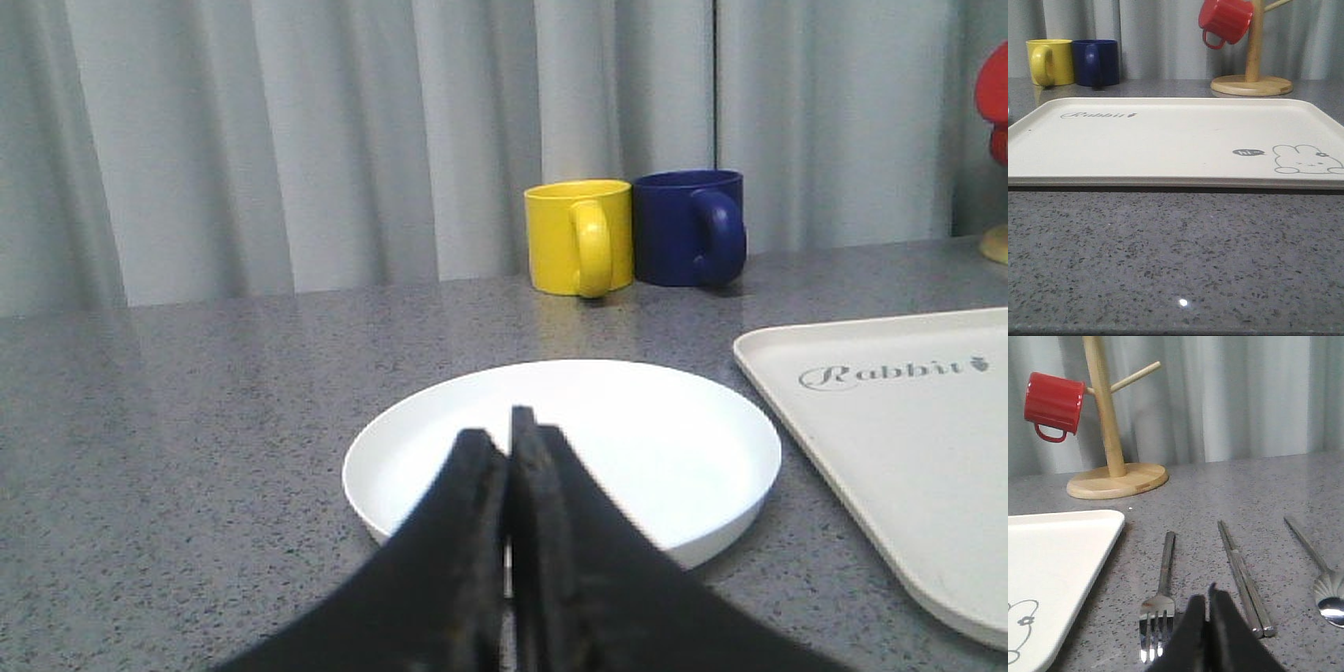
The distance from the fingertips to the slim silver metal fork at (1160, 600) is 16.5 cm.
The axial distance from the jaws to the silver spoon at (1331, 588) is 14.9 cm.
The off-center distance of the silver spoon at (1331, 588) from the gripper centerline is 8.9 cm right.
